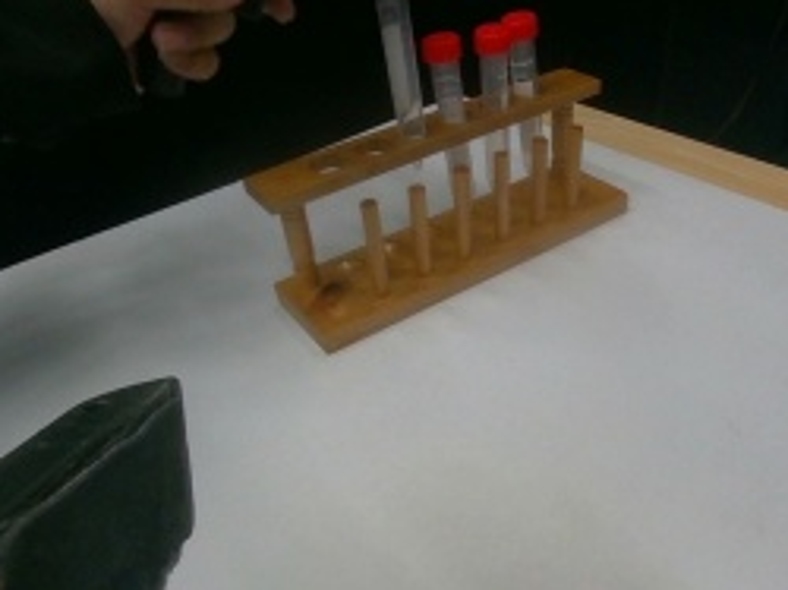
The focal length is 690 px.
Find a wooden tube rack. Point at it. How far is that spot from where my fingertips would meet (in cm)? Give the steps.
Where the fingertips would meet: pixel (506, 405), depth ≈ 11.2 cm
Wooden tube rack: pixel (354, 295), depth ≈ 40.5 cm
Ahead = object depth - fingertip depth = 40.5 - 11.2 = 29.3 cm
Right of the fingertips ≈ -6.7 cm
Down from the fingertips ≈ -4.8 cm
Distance = sqrt(ahead^2 + right^2 + down^2) = sqrt(29.3^2 + (-6.7)^2 + (-4.8)^2) = 30.4 cm
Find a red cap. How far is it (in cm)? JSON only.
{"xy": [442, 45], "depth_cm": 38.2}
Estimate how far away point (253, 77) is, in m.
1.05
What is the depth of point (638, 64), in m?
1.49
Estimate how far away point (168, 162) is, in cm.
104.6
